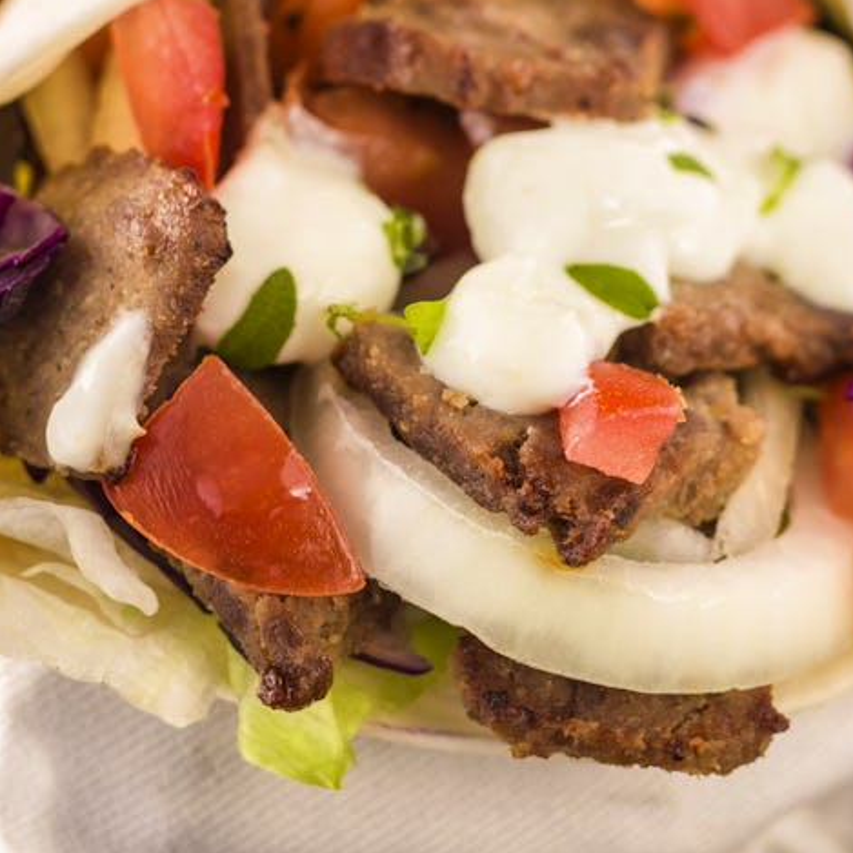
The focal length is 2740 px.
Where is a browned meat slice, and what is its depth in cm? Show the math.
Location: (539, 457)
Endpoints: (342, 375), (732, 490)
Apparent size = √((732 - 342)² + (490 - 375)²) = 407 px
Real size ≈ 3.1 cm
Distance from the camera = focal length × real size / apparent size = 2740 × 3.1 / 407 = 20.9 cm
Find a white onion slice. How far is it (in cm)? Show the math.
Location: (593, 599)
Endpoints: (299, 448), (848, 644)
Apparent size = √((848 - 299)² + (644 - 448)²) = 583 px
Real size ≈ 4.5 cm
Distance from the camera = focal length × real size / apparent size = 2740 × 4.5 / 583 = 21.1 cm
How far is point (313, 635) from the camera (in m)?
0.209
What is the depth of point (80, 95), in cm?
23.9
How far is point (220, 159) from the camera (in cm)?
22.7
